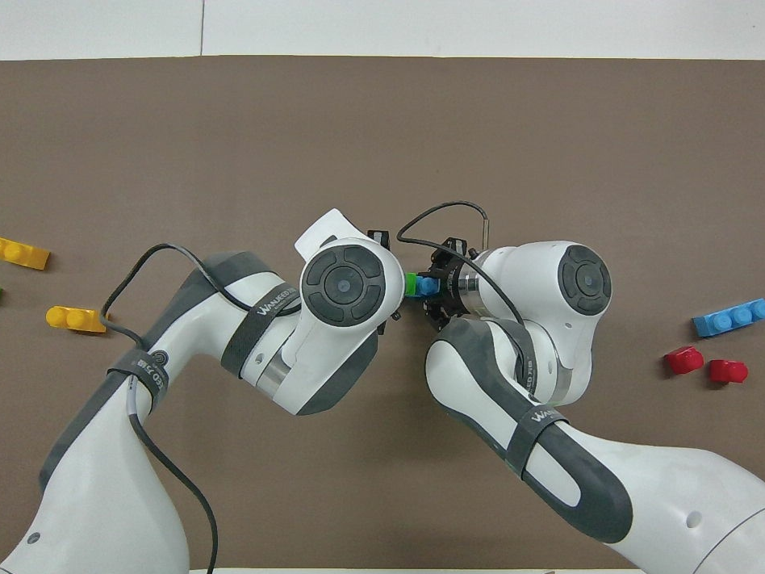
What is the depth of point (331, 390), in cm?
49.7
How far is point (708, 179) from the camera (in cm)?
87.9
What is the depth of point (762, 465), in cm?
83.0
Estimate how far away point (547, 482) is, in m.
0.445
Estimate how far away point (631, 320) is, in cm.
85.0
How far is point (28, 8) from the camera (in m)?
0.921
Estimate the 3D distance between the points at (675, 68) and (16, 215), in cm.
108.1
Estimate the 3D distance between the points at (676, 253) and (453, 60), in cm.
47.0
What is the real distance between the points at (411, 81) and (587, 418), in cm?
59.8
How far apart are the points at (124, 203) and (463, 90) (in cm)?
57.0
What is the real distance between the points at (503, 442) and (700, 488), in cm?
15.6
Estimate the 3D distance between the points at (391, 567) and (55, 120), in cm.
87.3
